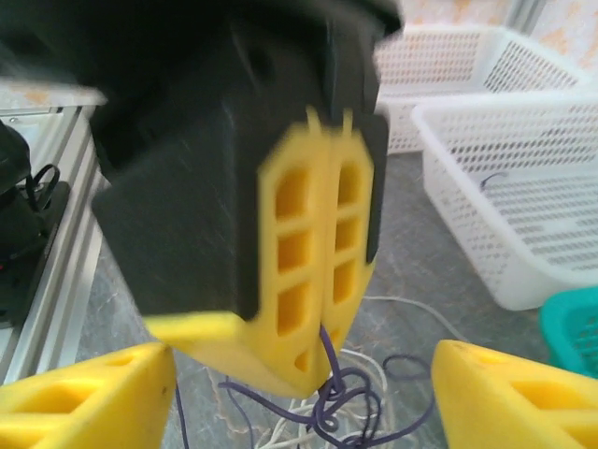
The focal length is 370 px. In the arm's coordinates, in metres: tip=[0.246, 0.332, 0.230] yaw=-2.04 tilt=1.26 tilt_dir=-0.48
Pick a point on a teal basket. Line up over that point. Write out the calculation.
Teal basket: at (570, 313)
Spot straight below the gripper: (304, 359)
Error right in the picture ≈ 0.178 m
Error up in the picture ≈ 0.086 m
Picture right, in the arm's axes = (cos(yaw), sin(yaw)) = (cos(-2.04), sin(-2.04)) = (-0.452, -0.892)
Picture up, in the arm's axes = (-sin(yaw), cos(yaw)) = (0.892, -0.452)
Move = error right × picture right + error up × picture up = 0.178 × (-0.452, -0.892) + 0.086 × (0.892, -0.452) = (-0.004, -0.198) m
Target = tip + move = (0.246, 0.332) + (-0.004, -0.198) = (0.242, 0.134) m
Distance to move = √((-0.004)² + (-0.198)²) = 0.198 m
Lined up before moving (within 0.02 m)? 0.198 ≥ 0.02, so no
